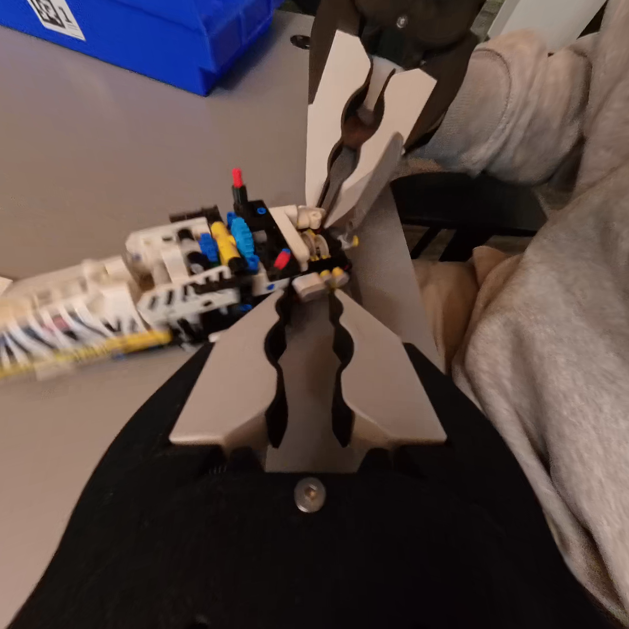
### I need the actual distance from the point at x=262, y=125 to the point at x=32, y=523, not the on-screen one. Measure in inches. Round it. Just the number.
13

### Work out how far the point at x=169, y=300 is from the camera's viewpoint. Measure in inches. Round it. Just the number.
5

### The point at x=380, y=315 — depth? Measure in inches. Round it. Just the number.
8

### If you measured straight from the point at x=626, y=593 to the point at x=414, y=401 with a ruler, what would you get? Measure in inches. Round it. Just the number.
8

### Need depth of the point at x=414, y=401 from the camera. Measure in inches. Round it. Just the number.
3

### Does the camera see the point at x=557, y=160 from a shorter distance than the point at x=626, y=593? True or false?
false

